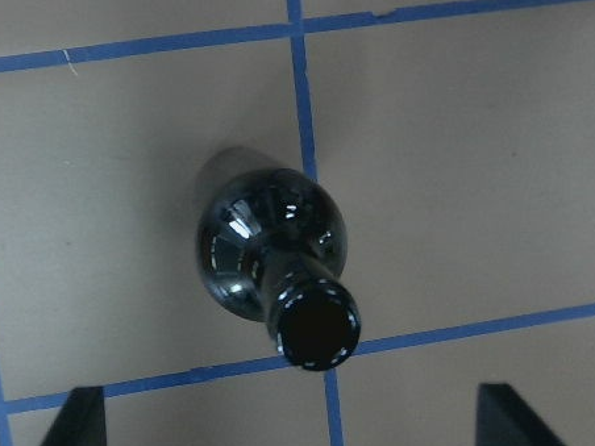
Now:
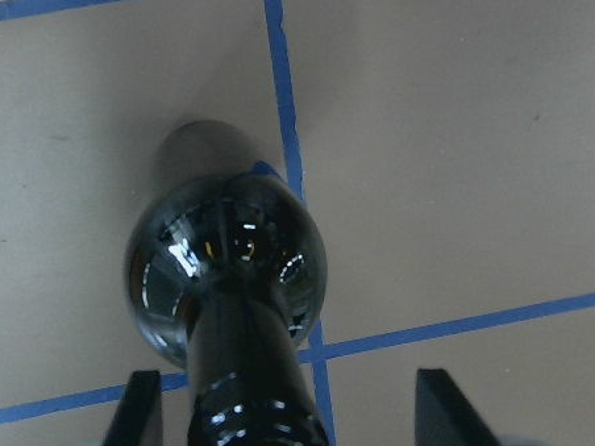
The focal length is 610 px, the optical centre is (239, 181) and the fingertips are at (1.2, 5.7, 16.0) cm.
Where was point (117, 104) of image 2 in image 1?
[169, 132]
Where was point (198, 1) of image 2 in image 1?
[238, 52]
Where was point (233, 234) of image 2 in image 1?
[279, 208]
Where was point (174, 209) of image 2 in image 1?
[231, 197]
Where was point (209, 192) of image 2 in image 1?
[258, 182]
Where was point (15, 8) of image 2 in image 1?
[93, 53]
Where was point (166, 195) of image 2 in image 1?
[222, 189]
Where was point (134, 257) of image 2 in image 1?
[204, 234]
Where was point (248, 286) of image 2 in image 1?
[293, 240]
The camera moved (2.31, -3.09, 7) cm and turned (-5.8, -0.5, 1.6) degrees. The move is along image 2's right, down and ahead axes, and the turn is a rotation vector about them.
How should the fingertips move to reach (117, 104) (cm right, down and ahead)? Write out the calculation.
Same point in image 1: (169, 132)
Lens distortion: small
Corrected for the turn = (169, 132) rotated by (5.8, 0.5, -1.6) degrees = (171, 71)
Disparity in x = 171 - 117 = 54 px
Pixels from centre = 171 - 239 = -68 px
Depth = (focal length · move right - pixels from centre · move ahead) / disparity = (610 · 2.31 - (-68) · 7) / 54 = (1409.1 - (-476)) / 54 = 1885.1 / 54 = 34.9 cm
Right of the camera = (x - centre x) · depth / focal length = (117 - 239) · 34.9 / 610 = -7.0 cm
Down from the camera = (y - centre y) · depth / focal length = (104 - 181) · 34.9 / 610 = -4.4 cm
From the fingertips = (right, down, depth) - fingertips = (-7.0, -4.4, 34.9) - (1.2, 5.7, 16.0) = (-8.2, -10.1, 18.9) cm
Between the fingers? no
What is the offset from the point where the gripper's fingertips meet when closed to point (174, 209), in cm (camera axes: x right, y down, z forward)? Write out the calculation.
Same point in image 1: (231, 197)
Lens distortion: small
Corrected for the turn = (231, 197) rotated by (5.8, 0.5, -1.6) degrees = (236, 135)
Disparity in y = 135 - 209 = -74 px
Pixels from centre = 135 - 181 = -46 px
Depth = (focal length · move down - pixels from centre · move ahead) / disparity = (610 · (-3.09) - (-46) · 7) / (-74) = (-1884.9 - (-322)) / (-74) = -1562.9 / (-74) = 21.1 cm
Right of the camera = (x - centre x) · depth / focal length = (174 - 239) · 21.1 / 610 = -2.2 cm
Down from the camera = (y - centre y) · depth / focal length = (209 - 181) · 21.1 / 610 = 1.0 cm
From the fingertips = (right, down, depth) - fingertips = (-2.2, 1.0, 21.1) - (1.2, 5.7, 16.0) = (-3.4, -4.7, 5.1) cm
Between the fingers? no
